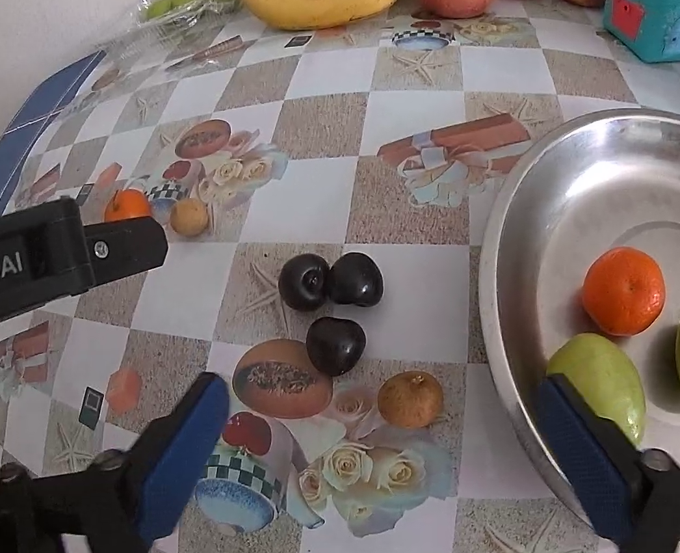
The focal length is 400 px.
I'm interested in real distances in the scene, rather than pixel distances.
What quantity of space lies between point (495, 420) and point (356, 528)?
78 mm

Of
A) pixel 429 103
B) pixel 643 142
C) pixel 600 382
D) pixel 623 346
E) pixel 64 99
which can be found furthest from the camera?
pixel 64 99

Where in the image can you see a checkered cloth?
(414, 210)

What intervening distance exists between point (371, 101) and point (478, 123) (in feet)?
0.25

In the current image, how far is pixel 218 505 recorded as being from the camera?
16.7 centimetres

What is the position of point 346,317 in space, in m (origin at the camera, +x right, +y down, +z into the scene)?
(0.003, 0.020, 0.196)

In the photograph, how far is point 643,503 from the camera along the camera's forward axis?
1.90 inches

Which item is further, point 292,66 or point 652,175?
point 292,66

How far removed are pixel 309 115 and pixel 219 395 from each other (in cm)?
22.2

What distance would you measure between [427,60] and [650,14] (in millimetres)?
192

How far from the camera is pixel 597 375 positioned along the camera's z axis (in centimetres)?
12.2

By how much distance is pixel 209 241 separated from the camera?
0.789 feet

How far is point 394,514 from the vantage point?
14.9 cm

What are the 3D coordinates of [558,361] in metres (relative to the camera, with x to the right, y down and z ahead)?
(0.084, 0.034, 0.137)

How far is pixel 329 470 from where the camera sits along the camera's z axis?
0.540 feet

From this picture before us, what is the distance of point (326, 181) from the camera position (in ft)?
0.78

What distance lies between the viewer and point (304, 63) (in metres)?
0.30

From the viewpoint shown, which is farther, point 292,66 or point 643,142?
point 292,66

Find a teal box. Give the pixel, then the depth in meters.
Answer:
(656,5), 0.176 meters
